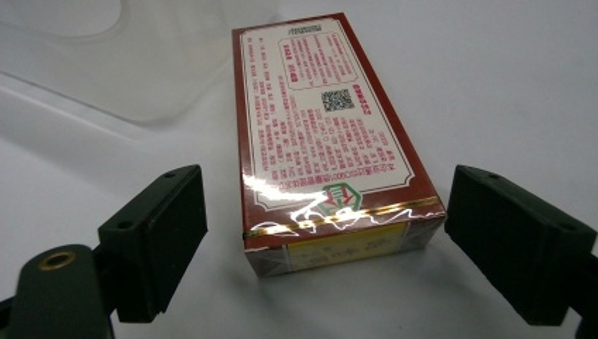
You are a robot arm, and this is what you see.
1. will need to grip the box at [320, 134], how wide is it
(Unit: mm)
Just about 58 mm.
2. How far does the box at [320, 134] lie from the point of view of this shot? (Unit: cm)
The box at [320, 134] sits about 10.8 cm away.
